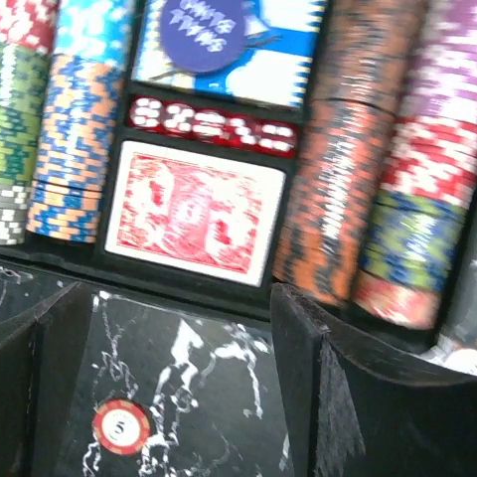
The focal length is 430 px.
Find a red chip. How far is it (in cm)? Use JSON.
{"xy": [121, 422], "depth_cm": 29.5}
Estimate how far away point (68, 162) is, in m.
0.229
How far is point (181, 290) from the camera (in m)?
0.232
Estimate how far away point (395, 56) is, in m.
0.202
